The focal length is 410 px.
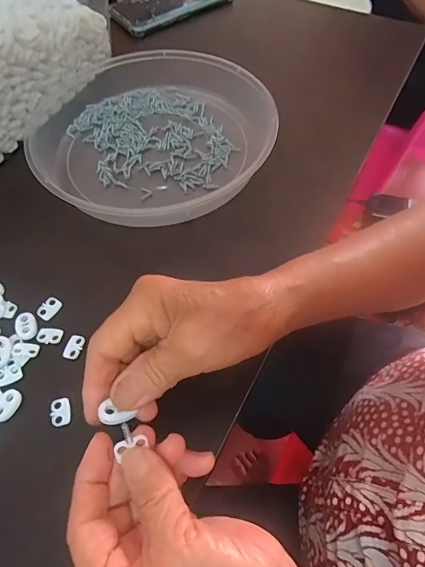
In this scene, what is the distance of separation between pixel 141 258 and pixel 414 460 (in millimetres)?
251

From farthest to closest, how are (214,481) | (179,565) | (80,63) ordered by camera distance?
(214,481)
(80,63)
(179,565)

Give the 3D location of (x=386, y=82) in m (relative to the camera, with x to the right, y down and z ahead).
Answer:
(0.231, -0.267, 0.542)

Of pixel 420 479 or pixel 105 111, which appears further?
pixel 105 111

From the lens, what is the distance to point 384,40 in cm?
54.3

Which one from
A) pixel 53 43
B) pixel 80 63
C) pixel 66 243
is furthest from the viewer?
pixel 80 63

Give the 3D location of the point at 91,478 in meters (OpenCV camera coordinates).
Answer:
(-0.061, 0.099, 0.208)

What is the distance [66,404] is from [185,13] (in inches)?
20.91

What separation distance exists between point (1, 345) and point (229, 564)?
22.2cm

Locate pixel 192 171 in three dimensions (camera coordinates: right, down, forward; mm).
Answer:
(-20, -111, 402)

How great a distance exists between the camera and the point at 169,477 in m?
0.208

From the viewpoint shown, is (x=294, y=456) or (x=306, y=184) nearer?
(x=306, y=184)

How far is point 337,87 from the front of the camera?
0.551 meters

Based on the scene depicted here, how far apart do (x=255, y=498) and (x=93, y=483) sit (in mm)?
312

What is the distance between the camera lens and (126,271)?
0.350 meters

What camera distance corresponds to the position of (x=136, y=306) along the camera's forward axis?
8.69 inches

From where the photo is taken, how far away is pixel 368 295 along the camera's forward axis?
0.272 meters

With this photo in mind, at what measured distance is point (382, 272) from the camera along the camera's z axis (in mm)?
264

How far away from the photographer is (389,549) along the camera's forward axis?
265 millimetres

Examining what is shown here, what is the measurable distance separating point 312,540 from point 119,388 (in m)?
0.245

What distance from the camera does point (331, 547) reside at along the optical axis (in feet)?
0.996

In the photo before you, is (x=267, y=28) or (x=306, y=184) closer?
(x=306, y=184)

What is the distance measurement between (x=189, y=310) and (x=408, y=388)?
0.688ft
